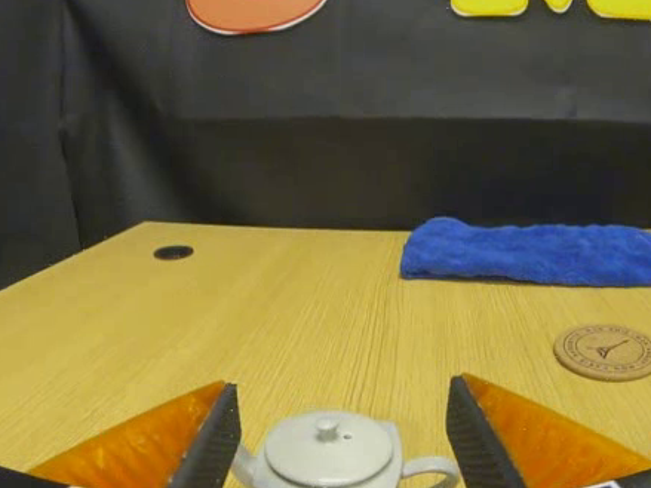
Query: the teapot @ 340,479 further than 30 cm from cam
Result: No.
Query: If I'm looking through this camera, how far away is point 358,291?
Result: About 50.6 cm.
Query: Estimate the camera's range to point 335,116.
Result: About 68.4 cm.
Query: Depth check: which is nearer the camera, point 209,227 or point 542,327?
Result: Point 542,327.
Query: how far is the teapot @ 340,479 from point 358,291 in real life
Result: About 35.3 cm.
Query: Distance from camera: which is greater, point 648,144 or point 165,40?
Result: Point 165,40.
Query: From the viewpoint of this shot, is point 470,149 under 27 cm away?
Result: No.
